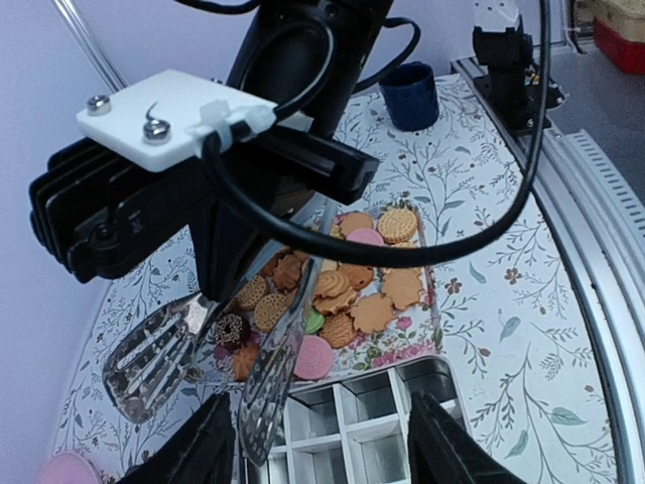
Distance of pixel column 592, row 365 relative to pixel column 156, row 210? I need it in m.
0.33 m
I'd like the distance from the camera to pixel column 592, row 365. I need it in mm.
218 mm
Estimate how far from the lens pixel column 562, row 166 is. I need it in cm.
36 cm
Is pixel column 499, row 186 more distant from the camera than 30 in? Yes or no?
No
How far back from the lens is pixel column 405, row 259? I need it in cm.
7 cm
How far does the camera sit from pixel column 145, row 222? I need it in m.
0.07 m
